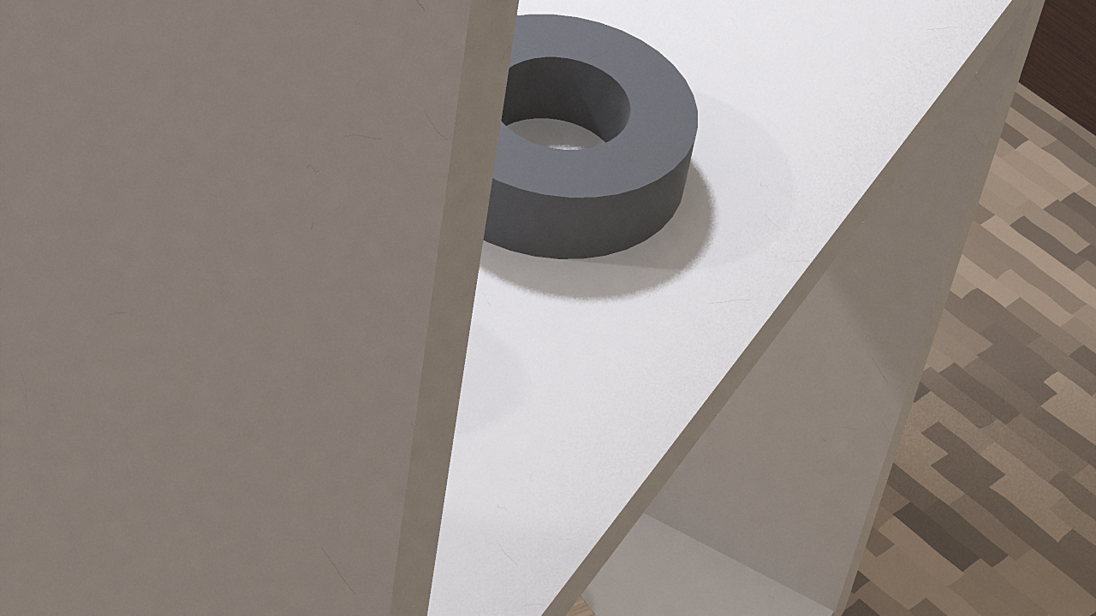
checking depth order, the surface at column 640, row 26 or the surface at column 864, row 442 nearer the camera? The surface at column 640, row 26.
Tell me which of the surface at column 759, row 583 and the surface at column 141, row 98 sits nearer to the lens. The surface at column 141, row 98.
How far is the surface at column 828, row 286 from where the picture was taken? Roughly 0.809 m.
The surface at column 864, row 442 is how far from the surface at column 759, row 583? Roughly 0.084 m.
what is distance of the surface at column 455, row 470 to the camera Roughly 0.546 m.
